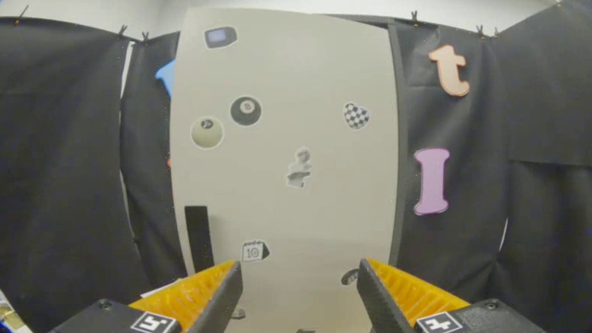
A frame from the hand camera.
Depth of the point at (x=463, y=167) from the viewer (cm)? 87.0
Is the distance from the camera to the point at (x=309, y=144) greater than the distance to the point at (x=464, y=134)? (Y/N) N
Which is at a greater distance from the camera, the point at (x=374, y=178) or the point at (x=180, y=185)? point at (x=374, y=178)
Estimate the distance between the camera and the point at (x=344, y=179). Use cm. 35.1
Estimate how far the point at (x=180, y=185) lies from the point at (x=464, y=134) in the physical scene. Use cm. 103.5
